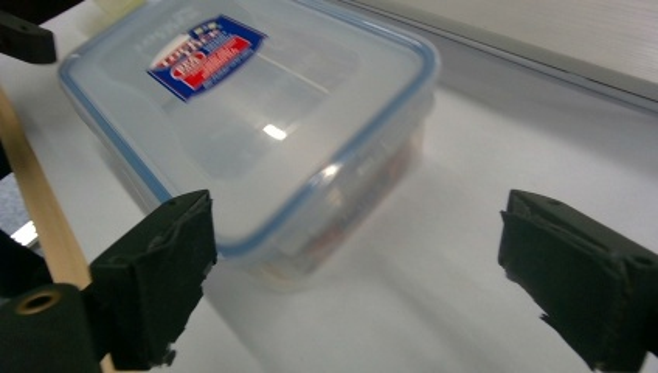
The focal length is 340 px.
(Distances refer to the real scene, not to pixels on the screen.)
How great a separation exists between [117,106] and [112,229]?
9.2 centimetres

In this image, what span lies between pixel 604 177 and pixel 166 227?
0.635 ft

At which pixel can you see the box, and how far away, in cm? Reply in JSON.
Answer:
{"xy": [256, 117], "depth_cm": 13.9}

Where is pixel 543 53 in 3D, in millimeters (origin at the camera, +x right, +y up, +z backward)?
(127, 78, -196)

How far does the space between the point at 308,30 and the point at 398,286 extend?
129 mm

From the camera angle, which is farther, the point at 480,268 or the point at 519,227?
the point at 480,268

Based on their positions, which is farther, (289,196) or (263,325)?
(263,325)

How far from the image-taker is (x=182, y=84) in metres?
0.158

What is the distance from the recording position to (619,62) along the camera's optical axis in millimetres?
179

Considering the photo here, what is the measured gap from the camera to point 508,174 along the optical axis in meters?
0.176

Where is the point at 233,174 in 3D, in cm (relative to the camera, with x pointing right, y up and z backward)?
(-3.6, 0.5, -12.7)

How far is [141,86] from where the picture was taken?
164 millimetres

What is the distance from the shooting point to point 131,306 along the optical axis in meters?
0.061

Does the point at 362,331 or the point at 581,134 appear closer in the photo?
the point at 362,331

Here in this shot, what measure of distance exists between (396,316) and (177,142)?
12.3 centimetres

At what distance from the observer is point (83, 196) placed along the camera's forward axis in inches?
9.22

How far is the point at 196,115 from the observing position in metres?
0.146

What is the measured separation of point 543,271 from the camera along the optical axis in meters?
0.075
